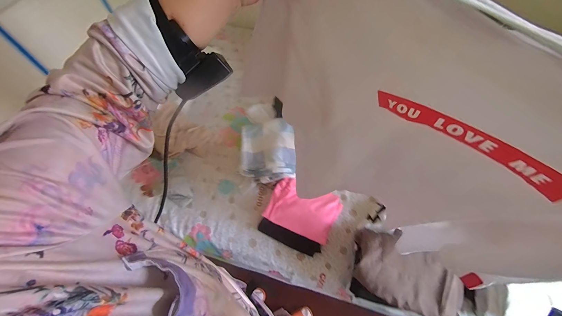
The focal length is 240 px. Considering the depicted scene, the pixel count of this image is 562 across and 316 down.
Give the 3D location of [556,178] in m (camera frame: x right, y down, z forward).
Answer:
(0.241, 0.018, 0.214)

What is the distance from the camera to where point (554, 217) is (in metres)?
0.236

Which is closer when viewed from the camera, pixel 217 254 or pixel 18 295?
pixel 18 295

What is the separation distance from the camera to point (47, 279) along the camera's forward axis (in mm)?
185

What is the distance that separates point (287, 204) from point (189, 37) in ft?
2.468

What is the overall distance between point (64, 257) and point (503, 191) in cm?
43.6

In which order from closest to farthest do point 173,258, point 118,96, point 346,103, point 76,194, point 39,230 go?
point 39,230, point 76,194, point 118,96, point 173,258, point 346,103

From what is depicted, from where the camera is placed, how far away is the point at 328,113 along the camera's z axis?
1.430ft

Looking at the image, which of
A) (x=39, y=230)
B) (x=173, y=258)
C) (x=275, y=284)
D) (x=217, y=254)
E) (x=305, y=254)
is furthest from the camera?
(x=275, y=284)

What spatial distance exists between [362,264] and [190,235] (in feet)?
2.049

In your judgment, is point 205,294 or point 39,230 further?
point 205,294

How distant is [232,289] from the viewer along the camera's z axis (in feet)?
1.233

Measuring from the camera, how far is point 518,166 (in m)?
0.234

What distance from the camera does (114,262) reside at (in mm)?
228

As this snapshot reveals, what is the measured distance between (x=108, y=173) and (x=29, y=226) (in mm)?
75

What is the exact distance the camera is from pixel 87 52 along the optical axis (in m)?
0.243

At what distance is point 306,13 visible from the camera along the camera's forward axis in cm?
30.3

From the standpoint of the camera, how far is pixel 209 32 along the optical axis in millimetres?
274

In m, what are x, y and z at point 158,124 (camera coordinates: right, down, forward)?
(-0.513, -0.140, 1.026)

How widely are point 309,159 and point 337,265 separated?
47.3 centimetres

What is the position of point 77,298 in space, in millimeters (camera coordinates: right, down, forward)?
(-152, 105, 183)
